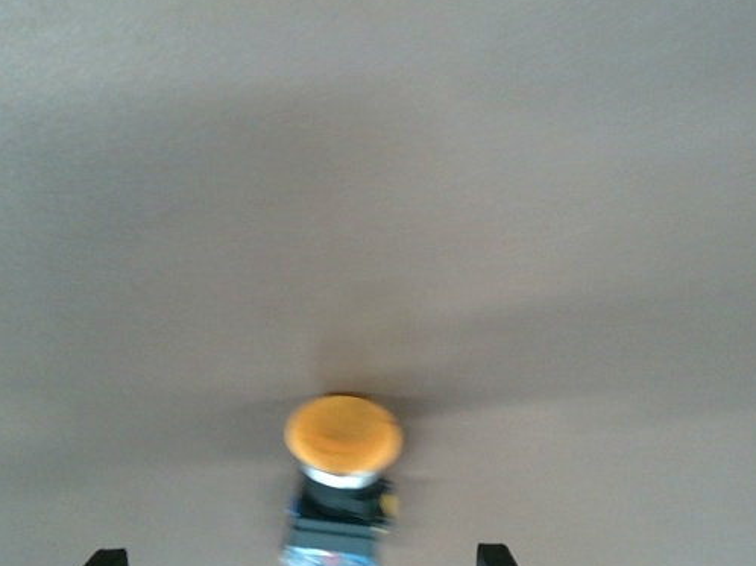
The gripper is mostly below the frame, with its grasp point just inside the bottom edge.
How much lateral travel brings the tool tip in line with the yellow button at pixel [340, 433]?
0.9 centimeters to the right
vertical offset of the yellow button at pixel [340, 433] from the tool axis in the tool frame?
2.4 centimeters up
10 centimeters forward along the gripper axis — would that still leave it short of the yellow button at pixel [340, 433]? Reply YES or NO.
NO
